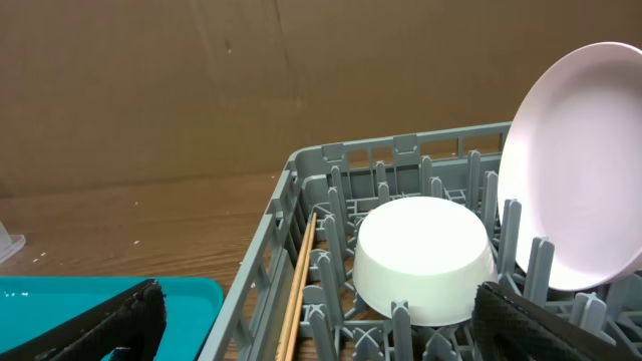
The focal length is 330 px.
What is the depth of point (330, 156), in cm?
44.3
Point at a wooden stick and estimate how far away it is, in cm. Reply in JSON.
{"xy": [306, 266], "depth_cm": 35.3}
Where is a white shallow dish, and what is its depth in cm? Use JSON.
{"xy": [572, 155], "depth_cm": 26.1}
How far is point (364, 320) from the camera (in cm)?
28.6
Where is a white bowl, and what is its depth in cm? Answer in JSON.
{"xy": [424, 262], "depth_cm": 22.6}
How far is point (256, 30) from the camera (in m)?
0.548
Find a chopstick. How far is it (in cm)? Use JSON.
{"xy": [286, 329], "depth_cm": 27.5}
